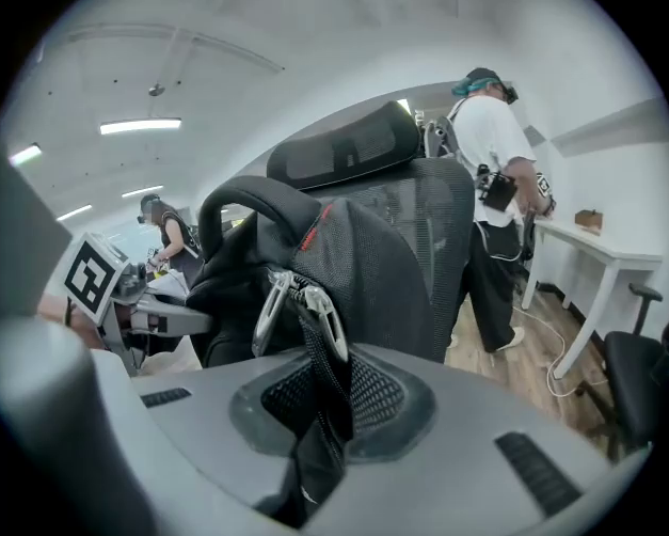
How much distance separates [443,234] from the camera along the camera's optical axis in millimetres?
247

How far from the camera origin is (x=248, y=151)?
236.6 cm

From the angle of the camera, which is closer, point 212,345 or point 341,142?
point 212,345

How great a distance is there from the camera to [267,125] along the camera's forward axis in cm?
197.8

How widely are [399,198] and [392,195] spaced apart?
0.015m

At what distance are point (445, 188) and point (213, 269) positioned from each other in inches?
14.73

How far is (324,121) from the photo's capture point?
5.427ft

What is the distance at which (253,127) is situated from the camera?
6.941ft

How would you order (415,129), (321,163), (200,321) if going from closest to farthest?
(200,321)
(415,129)
(321,163)

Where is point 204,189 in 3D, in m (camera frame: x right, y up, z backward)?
(-3.850, 2.304, -3.717)

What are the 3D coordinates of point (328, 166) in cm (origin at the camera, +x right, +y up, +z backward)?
(-1.5, 23.6, -33.5)

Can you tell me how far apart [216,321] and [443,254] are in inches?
14.16

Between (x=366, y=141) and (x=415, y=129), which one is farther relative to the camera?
(x=366, y=141)

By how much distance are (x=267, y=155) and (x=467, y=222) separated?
3.177m

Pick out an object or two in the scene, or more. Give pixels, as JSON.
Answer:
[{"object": "zip pulls", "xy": [329, 322]}]

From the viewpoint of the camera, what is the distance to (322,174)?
0.345 metres

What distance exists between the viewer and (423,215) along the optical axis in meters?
0.259

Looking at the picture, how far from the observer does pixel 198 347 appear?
0.558 feet
